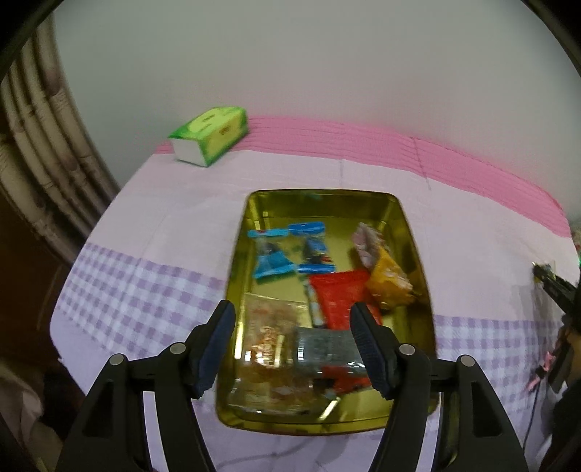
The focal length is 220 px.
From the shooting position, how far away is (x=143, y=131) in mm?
528

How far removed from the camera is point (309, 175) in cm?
33.5

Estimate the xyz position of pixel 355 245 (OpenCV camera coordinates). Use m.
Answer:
(0.069, 0.001, 0.234)

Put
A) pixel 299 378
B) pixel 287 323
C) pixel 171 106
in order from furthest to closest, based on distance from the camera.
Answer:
pixel 171 106
pixel 287 323
pixel 299 378

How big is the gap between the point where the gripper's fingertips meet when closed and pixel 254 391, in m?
0.082

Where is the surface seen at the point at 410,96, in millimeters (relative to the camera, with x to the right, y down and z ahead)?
(245, -306, 333)

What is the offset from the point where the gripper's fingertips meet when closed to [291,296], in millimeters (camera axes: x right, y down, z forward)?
(1, 18, 95)

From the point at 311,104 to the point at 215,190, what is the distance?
0.288m

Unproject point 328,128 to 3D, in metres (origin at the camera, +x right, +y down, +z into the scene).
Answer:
(0.078, -0.245, 0.419)

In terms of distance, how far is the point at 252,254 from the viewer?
246 mm

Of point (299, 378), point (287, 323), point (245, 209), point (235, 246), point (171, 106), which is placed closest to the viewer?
point (299, 378)

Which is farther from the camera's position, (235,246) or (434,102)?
(434,102)

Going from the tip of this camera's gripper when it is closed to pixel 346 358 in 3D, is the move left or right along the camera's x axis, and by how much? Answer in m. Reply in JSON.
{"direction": "right", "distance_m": 0.039}

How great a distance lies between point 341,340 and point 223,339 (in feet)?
0.305

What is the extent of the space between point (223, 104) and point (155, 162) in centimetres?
21.3

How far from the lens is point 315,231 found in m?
0.253

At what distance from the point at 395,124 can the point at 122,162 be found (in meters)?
0.937

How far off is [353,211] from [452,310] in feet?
0.572

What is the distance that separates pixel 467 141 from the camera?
35.6 centimetres

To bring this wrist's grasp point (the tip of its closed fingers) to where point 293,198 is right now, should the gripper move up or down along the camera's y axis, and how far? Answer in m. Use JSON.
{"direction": "up", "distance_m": 0.089}

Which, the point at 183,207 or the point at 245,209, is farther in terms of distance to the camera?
the point at 183,207

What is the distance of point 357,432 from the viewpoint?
0.375 feet

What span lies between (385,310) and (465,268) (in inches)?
5.62

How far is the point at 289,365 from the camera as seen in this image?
150mm

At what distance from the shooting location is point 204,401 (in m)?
0.163

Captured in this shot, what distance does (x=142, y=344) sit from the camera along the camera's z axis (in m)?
0.192
